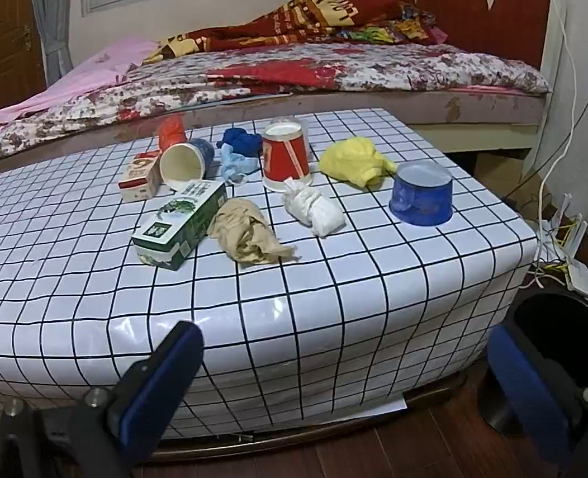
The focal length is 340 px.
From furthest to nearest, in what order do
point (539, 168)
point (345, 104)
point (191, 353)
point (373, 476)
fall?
point (539, 168) → point (345, 104) → point (373, 476) → point (191, 353)

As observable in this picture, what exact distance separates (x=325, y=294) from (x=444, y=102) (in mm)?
787

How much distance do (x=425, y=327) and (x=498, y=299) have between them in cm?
11.5

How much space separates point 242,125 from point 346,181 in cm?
33.5

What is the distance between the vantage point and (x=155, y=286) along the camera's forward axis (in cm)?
33.4

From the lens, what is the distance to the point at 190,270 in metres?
0.351

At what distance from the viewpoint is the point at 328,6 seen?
1.396 m

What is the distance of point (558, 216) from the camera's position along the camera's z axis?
0.955m

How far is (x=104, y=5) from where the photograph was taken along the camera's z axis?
1572mm

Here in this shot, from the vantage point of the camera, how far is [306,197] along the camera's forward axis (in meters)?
0.387

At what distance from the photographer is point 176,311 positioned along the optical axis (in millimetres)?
306

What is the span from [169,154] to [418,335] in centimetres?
41.3

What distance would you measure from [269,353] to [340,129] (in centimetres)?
47.7

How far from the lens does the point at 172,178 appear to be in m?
0.481

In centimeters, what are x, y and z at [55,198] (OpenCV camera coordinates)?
(-43.5, -6.5, 50.7)

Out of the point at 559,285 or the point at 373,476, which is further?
the point at 559,285

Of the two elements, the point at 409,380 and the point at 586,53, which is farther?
the point at 586,53

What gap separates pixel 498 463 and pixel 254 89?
3.195ft

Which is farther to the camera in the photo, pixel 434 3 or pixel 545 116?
pixel 434 3

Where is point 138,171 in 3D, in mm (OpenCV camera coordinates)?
(-242, -100, 483)

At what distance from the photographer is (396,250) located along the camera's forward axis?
1.142 ft

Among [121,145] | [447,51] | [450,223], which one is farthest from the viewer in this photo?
[447,51]

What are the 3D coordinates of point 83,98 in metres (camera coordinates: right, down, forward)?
(-0.564, -0.350, 0.715)
